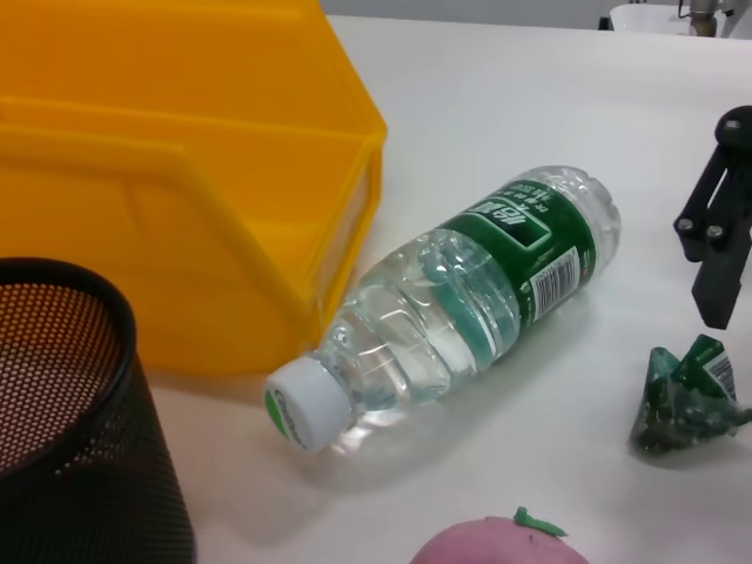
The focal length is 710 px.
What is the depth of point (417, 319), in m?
0.267
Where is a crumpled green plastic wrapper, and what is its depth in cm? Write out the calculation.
Location: (682, 401)
Endpoints: (665, 349), (697, 444)
Apparent size = √((697 − 665)² + (444 − 349)²) = 100 px
True size ≈ 3.6 cm
Distance = focal length × true size ÷ apparent size = 710 × 3.6 ÷ 100 = 25.6 cm
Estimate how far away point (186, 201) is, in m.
0.235
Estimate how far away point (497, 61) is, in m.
0.560
